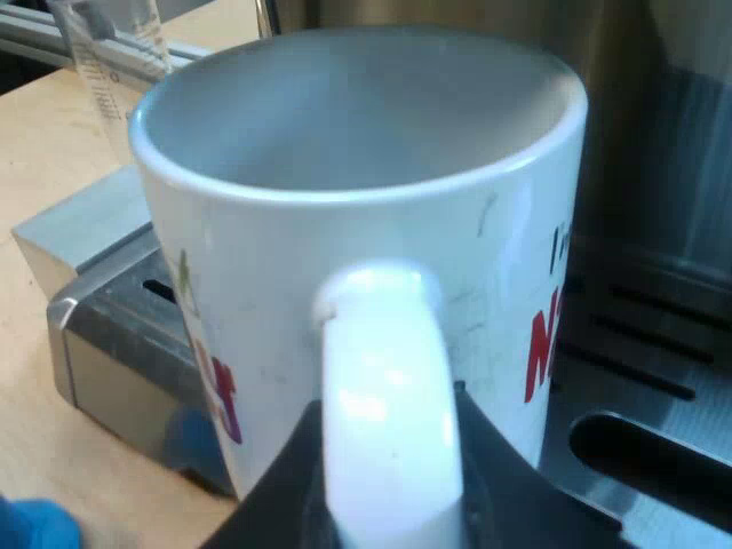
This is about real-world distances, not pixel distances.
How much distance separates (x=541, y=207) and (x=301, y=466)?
0.057 meters

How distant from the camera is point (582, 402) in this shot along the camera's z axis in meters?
0.191

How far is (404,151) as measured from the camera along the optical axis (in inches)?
6.55

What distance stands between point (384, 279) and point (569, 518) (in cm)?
4.3

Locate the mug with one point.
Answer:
(366, 195)

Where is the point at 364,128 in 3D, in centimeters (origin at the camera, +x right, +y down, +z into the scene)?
(-0.3, -3.7, 16.4)

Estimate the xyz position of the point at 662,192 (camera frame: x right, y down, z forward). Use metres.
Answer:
(0.087, -0.029, 0.215)

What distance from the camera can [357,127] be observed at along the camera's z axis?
163mm

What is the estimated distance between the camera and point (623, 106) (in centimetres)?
20.7

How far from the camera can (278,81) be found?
15.2 cm

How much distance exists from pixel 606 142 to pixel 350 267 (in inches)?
5.66

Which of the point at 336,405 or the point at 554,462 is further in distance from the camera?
the point at 554,462

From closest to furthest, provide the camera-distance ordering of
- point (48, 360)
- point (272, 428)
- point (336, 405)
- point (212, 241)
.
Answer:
point (336, 405) < point (212, 241) < point (272, 428) < point (48, 360)

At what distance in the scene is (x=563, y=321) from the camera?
0.705ft

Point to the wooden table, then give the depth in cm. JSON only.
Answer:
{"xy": [25, 309], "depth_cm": 34.1}

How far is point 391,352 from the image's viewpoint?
0.286ft

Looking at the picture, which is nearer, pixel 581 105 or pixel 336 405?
pixel 336 405

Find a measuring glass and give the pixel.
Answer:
(110, 56)

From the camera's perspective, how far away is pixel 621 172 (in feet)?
0.718
